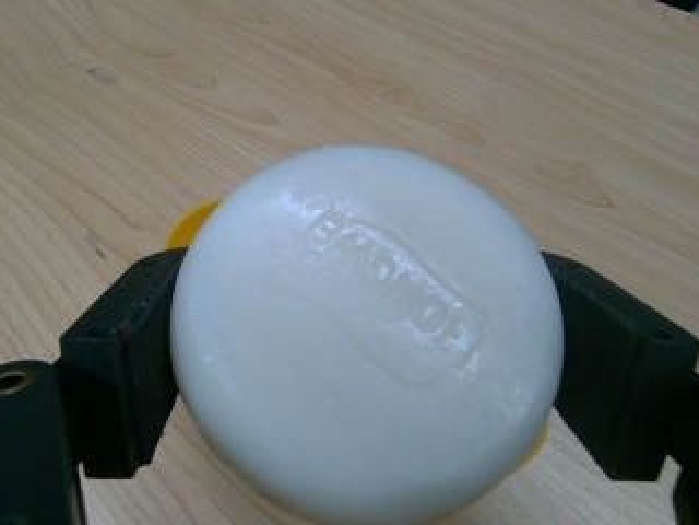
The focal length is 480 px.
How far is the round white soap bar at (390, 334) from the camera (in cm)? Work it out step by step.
Real span ~ 6.1 cm
Edge pixels: (171, 334), (560, 334)
Span in pixels = 560 - 171 = 389 px
Depth = focal length * real span / span in pixels = 480 * 6.1 / 389 = 7.5 cm
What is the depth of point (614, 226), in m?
0.221
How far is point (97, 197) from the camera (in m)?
0.241
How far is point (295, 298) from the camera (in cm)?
7.3
